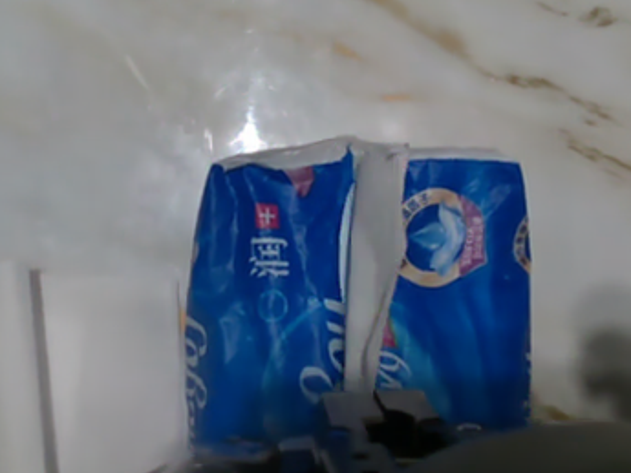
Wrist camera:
### closest to cam between point [591, 179] and point [461, 333]?
Between point [591, 179] and point [461, 333], the one closer to the camera is point [461, 333].

### closest to cam between point [566, 123] and point [231, 161]?
Between point [566, 123] and point [231, 161], the one closer to the camera is point [231, 161].

### Range to point [520, 289]?
The depth of point [520, 289] is 10.4 inches.

### Measure how far point [591, 179] and point [30, 194] are from each other.
The estimated distance from point [30, 194] to point [591, 179] is 7.8 inches.

### What depth does the camera see point [30, 194] at?
The camera sees point [30, 194] at a depth of 11.3 inches.

